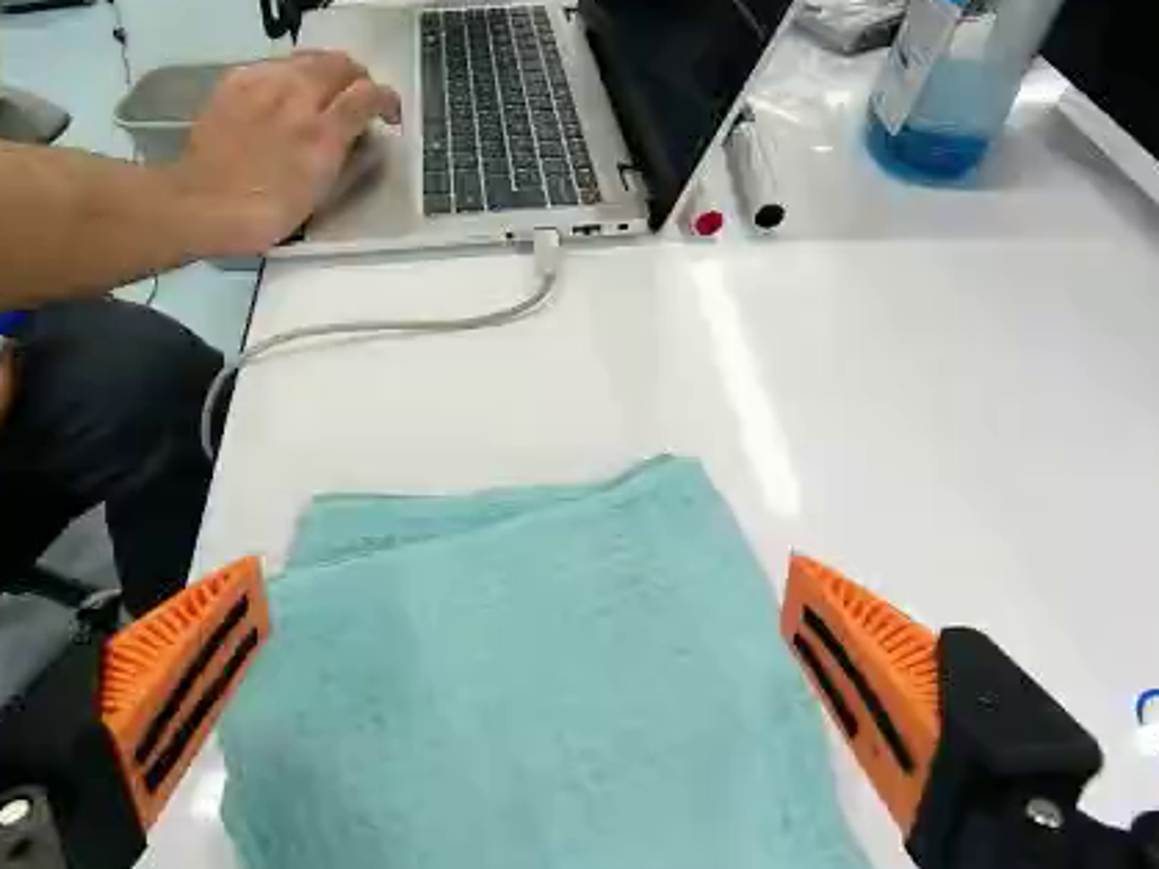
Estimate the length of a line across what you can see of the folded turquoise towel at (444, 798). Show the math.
Physical size ~ 18.3 cm
Edges: (226, 824), (831, 754)
Size in the image = sqrt((831 - 226)**2 + (824 - 754)**2) = 609 px
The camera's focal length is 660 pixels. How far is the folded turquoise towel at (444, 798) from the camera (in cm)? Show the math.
Depth = focal length * physical size / size in the image = 660 * 18.3 / 609 = 19.8 cm
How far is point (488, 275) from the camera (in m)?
0.358
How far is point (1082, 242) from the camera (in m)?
0.374
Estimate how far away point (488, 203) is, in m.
0.381
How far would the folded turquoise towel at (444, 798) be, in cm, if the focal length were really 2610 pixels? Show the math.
Depth = focal length * physical size / size in the image = 2610 * 18.3 / 609 = 78.4 cm
